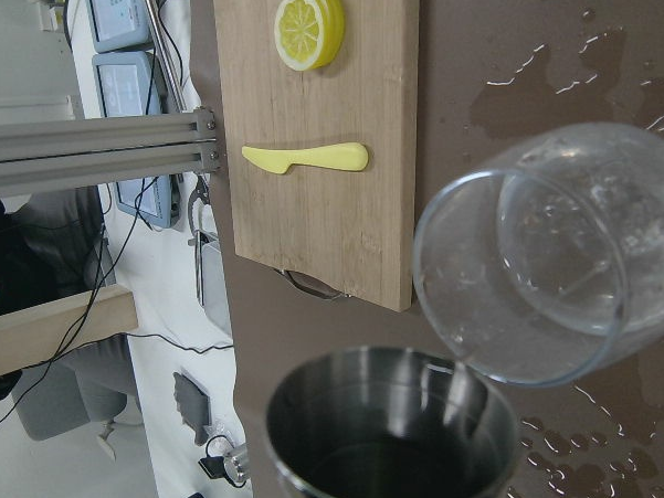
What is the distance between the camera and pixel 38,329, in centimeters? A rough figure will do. 107cm
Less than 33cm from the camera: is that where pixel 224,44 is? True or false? false
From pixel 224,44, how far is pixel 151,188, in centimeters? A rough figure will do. 46cm
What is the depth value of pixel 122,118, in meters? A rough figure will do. 0.50m
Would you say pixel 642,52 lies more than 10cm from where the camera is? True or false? true
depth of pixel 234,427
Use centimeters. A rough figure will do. 96cm
